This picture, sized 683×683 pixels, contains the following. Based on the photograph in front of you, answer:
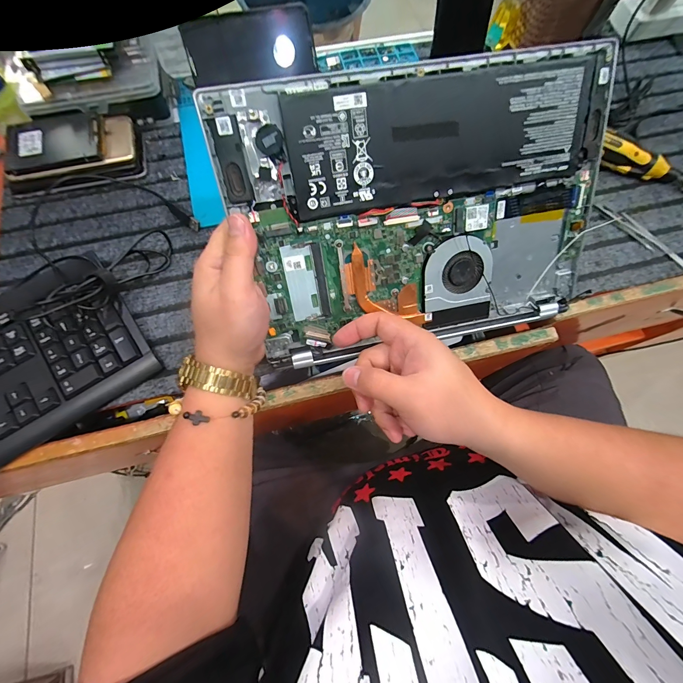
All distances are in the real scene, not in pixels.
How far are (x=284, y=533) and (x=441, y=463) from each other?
0.762 ft

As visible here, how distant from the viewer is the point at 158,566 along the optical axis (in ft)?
0.769

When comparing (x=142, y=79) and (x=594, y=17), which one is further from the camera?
(x=594, y=17)

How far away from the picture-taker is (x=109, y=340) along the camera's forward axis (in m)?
0.319

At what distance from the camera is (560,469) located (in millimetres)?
257

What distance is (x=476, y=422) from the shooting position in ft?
0.820

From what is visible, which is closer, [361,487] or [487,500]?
[487,500]

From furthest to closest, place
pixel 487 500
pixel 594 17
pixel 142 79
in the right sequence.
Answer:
pixel 594 17 > pixel 142 79 > pixel 487 500

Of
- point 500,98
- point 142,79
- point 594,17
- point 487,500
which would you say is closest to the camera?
point 500,98

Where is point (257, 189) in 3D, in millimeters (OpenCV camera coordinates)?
(-65, -119, 257)

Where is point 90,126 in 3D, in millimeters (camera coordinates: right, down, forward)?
(-290, -248, 379)

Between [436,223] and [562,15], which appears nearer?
[436,223]

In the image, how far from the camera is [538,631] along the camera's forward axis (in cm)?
20.7

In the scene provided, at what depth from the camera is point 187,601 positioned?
235mm

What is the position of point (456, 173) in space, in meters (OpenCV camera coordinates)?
(0.095, -0.138, 0.271)

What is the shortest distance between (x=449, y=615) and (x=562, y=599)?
0.245 feet

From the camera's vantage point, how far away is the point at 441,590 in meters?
0.237

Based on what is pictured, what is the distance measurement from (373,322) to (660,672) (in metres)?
0.262

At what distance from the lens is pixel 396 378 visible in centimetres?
25.5

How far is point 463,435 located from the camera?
250 millimetres

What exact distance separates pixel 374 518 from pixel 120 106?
54.6 centimetres

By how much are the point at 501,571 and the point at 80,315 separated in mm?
432

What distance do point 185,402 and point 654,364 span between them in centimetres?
153.5
